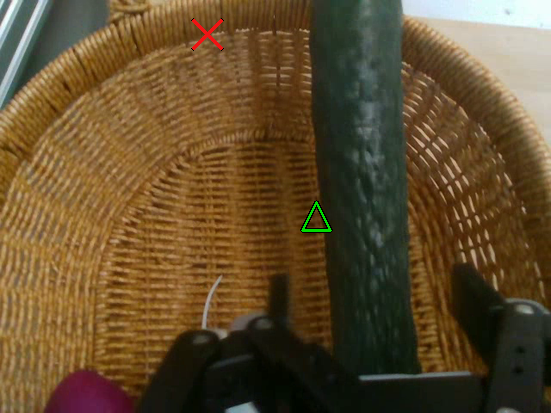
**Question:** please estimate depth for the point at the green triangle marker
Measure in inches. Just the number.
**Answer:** 11.0

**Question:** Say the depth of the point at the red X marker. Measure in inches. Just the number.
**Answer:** 10.7

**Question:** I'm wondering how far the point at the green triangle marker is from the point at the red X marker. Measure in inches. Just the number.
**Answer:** 4.4

